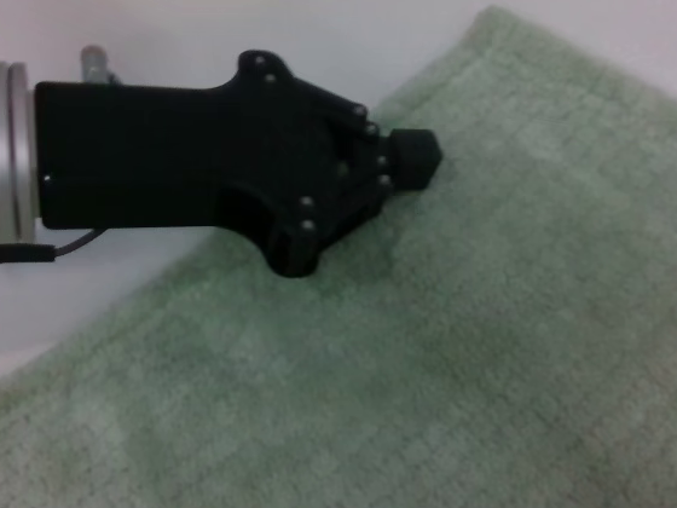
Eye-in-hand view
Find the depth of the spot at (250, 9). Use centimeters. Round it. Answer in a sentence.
The depth of the spot at (250, 9) is 37 centimeters.
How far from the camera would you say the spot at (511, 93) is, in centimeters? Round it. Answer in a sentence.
From where the picture was taken, the spot at (511, 93) is about 30 centimeters away.
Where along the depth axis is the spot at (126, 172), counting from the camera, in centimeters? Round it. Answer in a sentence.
Looking through the camera, the spot at (126, 172) is about 22 centimeters away.
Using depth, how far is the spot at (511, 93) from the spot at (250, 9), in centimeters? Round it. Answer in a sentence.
A straight line from the spot at (511, 93) to the spot at (250, 9) would be 14 centimeters long.
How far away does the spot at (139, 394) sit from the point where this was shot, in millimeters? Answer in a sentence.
The camera is separated from the spot at (139, 394) by 259 millimeters.
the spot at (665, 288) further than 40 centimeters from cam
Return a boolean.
false
